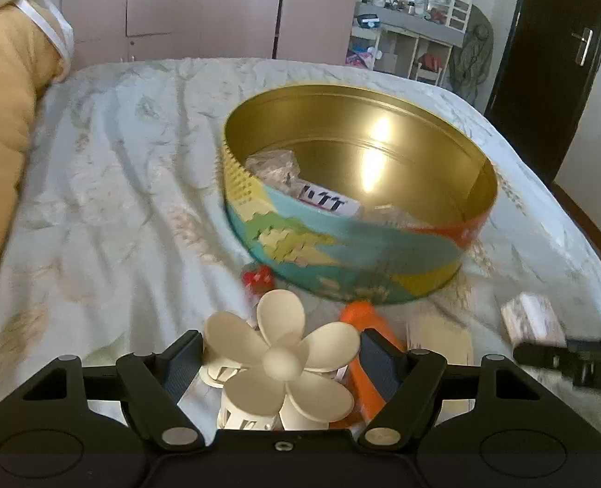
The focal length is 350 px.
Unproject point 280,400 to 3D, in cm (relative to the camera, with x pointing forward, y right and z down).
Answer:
(11.4, -0.7, 5.6)

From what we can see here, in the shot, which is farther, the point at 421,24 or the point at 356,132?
the point at 421,24

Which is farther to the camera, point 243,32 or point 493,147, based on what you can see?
point 243,32

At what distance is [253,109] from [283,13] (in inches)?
61.89

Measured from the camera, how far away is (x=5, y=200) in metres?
0.244

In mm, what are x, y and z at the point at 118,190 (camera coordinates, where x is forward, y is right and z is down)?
(308, -181, -55)

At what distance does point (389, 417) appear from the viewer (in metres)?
0.066

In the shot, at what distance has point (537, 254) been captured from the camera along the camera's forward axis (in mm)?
341

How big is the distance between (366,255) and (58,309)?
23.4 centimetres

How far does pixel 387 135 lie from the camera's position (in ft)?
1.400

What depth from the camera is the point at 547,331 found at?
0.628 ft

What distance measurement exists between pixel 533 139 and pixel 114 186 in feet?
8.380

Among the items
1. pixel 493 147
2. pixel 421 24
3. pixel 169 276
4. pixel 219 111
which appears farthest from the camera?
pixel 421 24

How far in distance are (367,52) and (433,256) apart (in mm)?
1893

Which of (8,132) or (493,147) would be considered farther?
(493,147)

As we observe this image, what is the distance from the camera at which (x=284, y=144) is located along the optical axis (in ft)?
1.352

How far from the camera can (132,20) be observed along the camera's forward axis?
136.5 cm

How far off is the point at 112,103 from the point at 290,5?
4.908ft

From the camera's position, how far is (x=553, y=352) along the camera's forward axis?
0.173m

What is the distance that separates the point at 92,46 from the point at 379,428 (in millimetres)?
2092

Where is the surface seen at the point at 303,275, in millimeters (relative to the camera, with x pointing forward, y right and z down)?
(269, 2, 24)

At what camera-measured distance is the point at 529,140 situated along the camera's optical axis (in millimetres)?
1995

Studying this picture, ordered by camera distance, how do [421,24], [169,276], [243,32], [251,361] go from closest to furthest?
[251,361]
[169,276]
[243,32]
[421,24]
